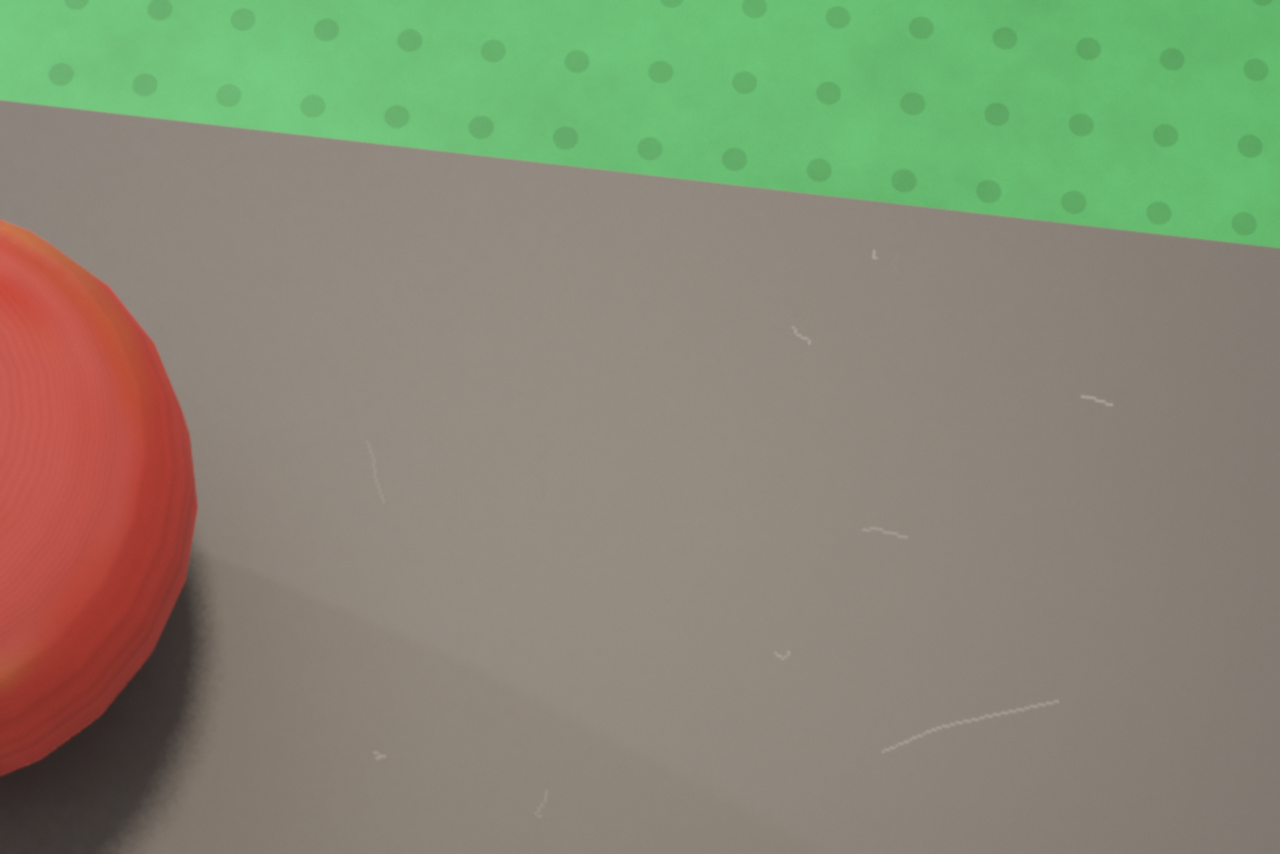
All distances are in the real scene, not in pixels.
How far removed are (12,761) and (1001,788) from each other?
139 millimetres

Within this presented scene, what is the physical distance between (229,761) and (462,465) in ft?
0.18

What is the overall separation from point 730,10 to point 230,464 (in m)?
1.32

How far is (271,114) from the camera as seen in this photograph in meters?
1.77

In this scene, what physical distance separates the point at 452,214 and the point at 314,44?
4.233 feet

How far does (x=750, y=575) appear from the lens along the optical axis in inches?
19.64

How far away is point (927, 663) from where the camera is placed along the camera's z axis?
49.5cm

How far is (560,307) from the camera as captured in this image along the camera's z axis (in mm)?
512

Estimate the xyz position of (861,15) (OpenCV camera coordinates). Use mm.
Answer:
(116, -215, 1800)

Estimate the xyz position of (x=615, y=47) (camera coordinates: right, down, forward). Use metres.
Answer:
(-0.013, -0.197, 1.791)

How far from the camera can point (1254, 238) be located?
5.779ft

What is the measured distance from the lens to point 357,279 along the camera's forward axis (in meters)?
0.51

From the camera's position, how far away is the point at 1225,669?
19.51 inches

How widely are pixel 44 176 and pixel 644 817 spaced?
13.3 cm

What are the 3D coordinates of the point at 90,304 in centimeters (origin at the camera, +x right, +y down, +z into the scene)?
(-7.2, -1.6, 45.0)

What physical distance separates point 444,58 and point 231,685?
1316mm

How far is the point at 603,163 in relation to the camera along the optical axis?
176.9 cm

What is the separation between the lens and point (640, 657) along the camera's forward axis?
0.49 meters
